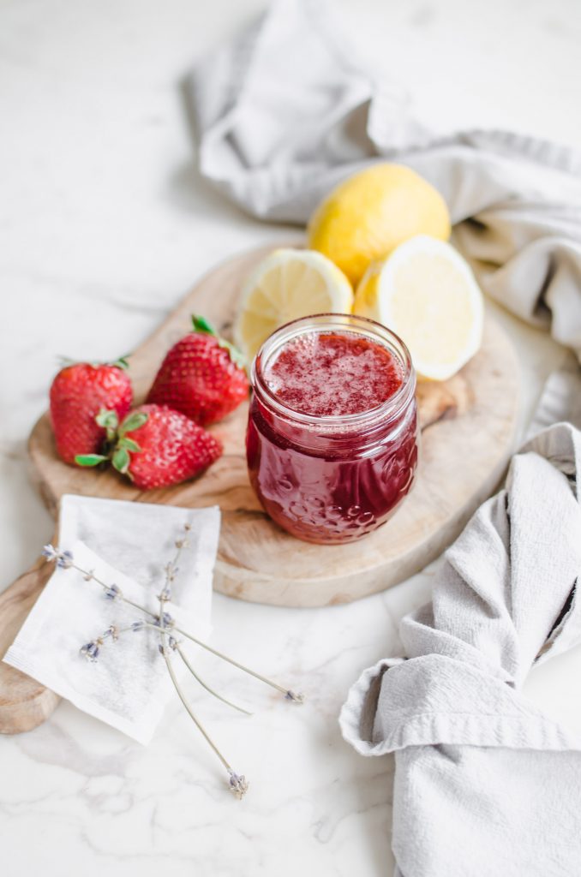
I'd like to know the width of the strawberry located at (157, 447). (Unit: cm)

3.5 cm.

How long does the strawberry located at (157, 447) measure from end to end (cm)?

6.3 cm.

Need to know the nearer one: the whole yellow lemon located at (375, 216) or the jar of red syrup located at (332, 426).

The jar of red syrup.

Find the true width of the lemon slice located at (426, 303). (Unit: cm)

6.2 cm.

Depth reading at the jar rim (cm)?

58.7 cm.

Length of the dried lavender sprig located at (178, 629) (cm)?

12.0 cm.

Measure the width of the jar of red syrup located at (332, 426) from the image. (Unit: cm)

6.9 cm.

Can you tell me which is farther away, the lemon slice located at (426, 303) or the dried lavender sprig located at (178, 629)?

The lemon slice.

